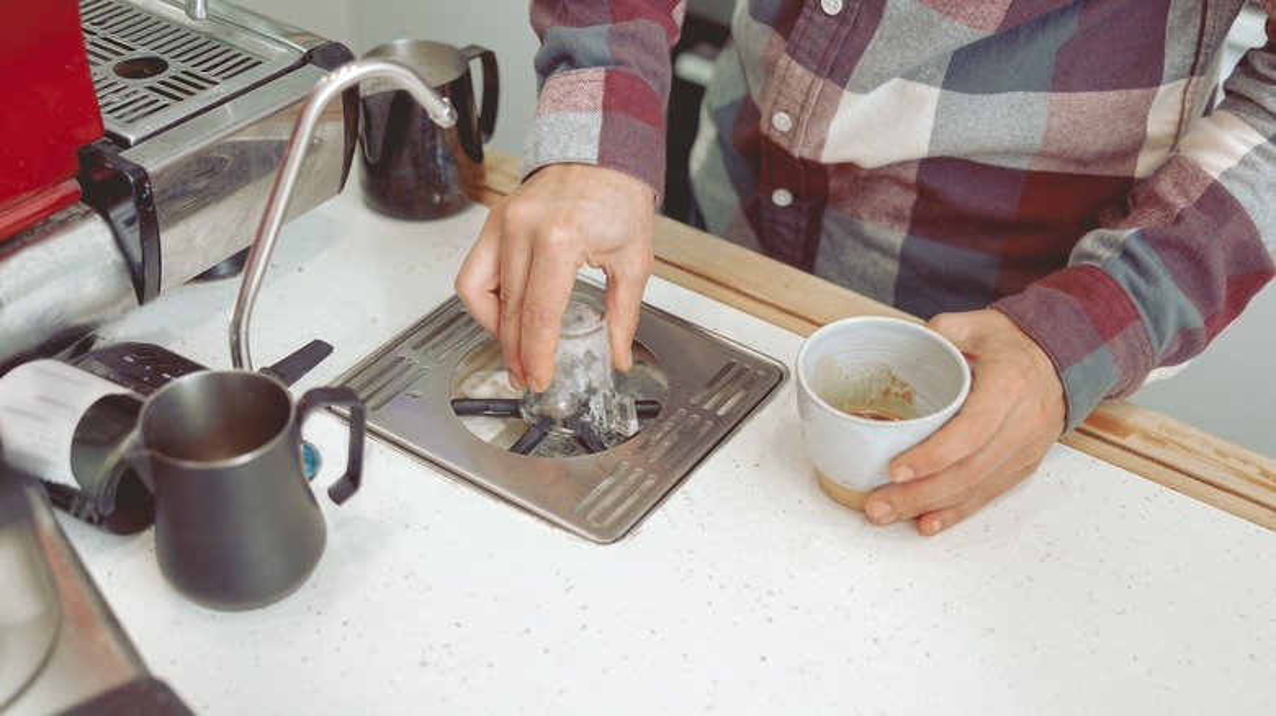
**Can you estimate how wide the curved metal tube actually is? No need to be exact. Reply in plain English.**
Something like 10 mm.

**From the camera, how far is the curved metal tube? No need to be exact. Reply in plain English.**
That's 914 mm.

